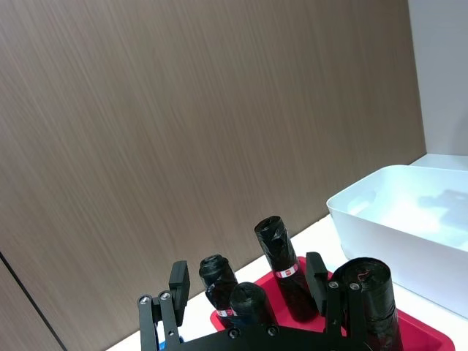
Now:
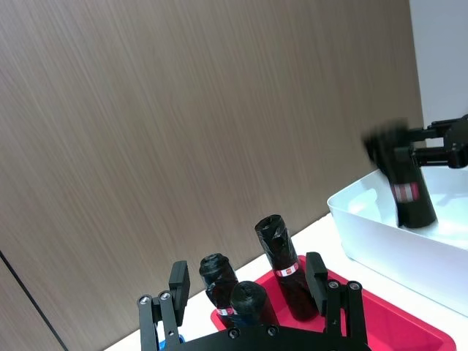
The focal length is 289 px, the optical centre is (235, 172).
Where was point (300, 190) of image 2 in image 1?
[299, 191]
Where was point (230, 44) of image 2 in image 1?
[230, 45]
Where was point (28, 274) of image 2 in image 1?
[28, 275]
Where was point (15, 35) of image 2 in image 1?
[16, 37]
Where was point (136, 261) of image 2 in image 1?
[136, 262]
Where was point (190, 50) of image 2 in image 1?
[190, 52]
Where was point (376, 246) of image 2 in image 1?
[376, 247]
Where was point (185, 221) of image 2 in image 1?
[185, 222]
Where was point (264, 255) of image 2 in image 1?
[263, 256]
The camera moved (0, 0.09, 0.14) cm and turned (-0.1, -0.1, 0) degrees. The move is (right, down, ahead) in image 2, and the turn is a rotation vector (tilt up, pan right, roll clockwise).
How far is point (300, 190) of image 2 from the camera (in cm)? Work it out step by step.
In image 1: (299, 191)
Lens distortion: small
With the camera's turn undone = (299, 191) rotated by (0.1, 0.1, 0) degrees = (300, 191)
Parallax in y = 191 − 190 = 1 px, too small to triangulate
Estimated depth ≈ 66.3 cm
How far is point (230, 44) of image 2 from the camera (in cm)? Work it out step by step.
In image 1: (230, 45)
Lens distortion: small
With the camera's turn undone = (230, 45) rotated by (0.1, 0.1, 0) degrees = (231, 44)
Parallax in x = 231 − 230 = 1 px, too small to triangulate
Estimated depth ≈ 54.5 cm
